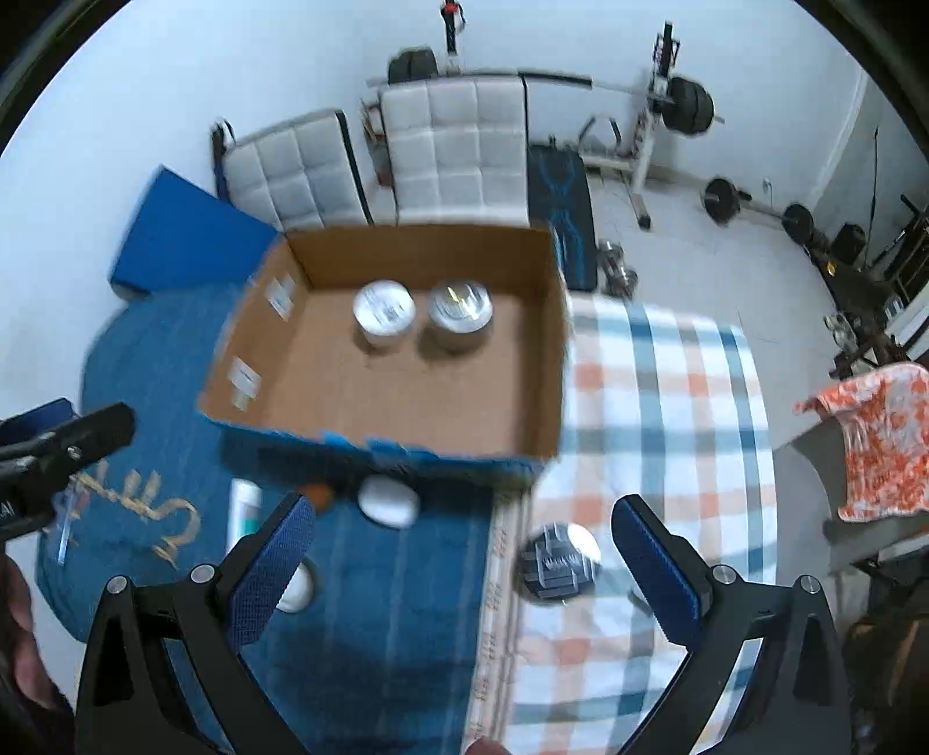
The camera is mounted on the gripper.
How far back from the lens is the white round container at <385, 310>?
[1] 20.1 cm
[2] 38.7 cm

2

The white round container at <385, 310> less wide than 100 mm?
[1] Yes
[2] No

1

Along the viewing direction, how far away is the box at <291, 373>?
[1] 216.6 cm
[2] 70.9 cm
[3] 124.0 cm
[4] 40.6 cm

4

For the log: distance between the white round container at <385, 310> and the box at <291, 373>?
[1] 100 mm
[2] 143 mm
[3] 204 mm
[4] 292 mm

2

